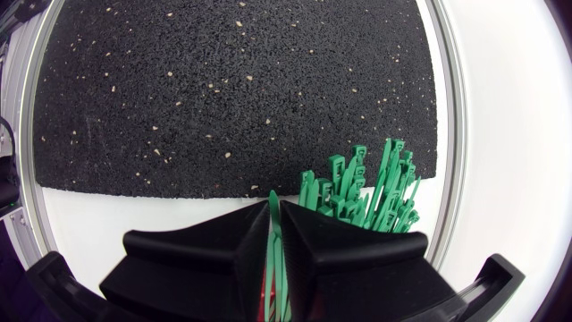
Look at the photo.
<question>Distance of point [397, 21] from the lens?</question>
<answer>9.1 inches.</answer>
<question>I'd like to know the distance between point [303, 69] and point [393, 55].</question>
<answer>5.9 inches.</answer>
<question>I need to know which of point [303, 69] and point [348, 182] is farther from the camera.</question>
<answer>Point [303, 69].</answer>
